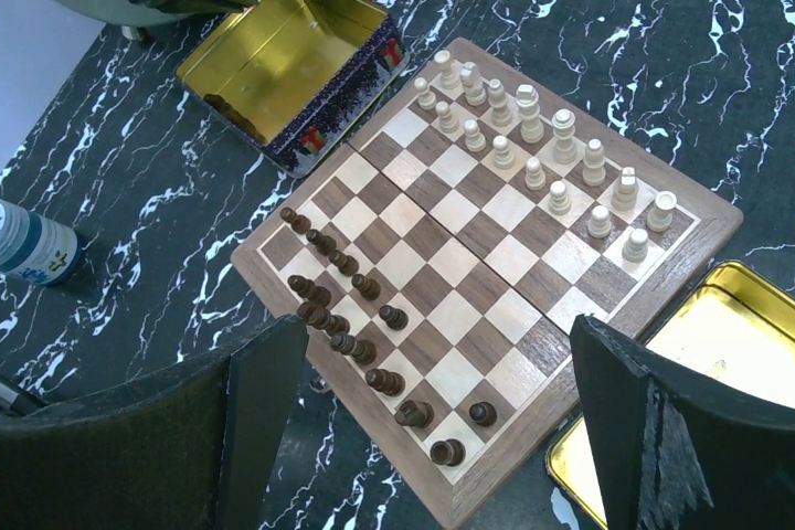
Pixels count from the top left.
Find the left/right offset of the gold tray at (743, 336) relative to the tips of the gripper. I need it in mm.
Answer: It comes to 195 millimeters to the right.
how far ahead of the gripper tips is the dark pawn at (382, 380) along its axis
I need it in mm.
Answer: Around 65 millimeters forward.
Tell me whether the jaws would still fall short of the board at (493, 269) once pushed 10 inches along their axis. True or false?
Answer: false
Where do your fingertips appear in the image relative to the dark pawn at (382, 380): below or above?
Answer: The fingertips appear above the dark pawn at (382, 380) in the image.
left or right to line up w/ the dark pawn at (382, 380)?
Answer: Pretty sure it's left.
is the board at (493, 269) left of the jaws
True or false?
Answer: false
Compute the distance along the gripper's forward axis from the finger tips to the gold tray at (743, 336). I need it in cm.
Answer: About 8.2 centimeters.
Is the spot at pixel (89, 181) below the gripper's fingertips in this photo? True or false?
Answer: False.
